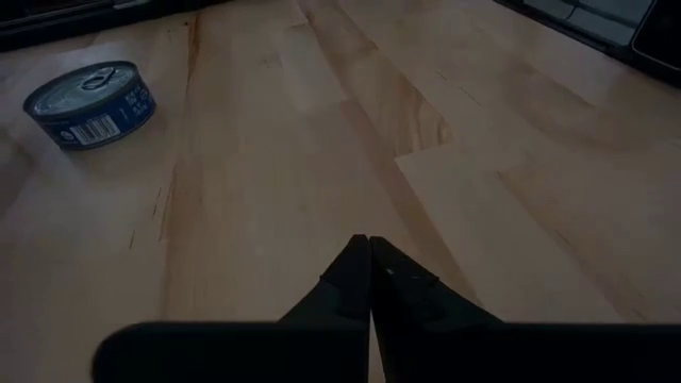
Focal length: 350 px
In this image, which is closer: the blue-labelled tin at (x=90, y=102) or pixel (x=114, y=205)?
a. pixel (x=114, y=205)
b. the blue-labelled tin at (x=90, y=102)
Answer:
a.
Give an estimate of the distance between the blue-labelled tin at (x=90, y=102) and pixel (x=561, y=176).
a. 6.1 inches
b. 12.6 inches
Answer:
b.
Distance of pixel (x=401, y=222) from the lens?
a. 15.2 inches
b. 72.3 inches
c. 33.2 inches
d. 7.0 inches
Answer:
d.
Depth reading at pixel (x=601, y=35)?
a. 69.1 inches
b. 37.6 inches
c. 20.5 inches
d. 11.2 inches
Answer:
d.
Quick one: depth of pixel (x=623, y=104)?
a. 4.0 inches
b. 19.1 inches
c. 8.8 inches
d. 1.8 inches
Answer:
c.
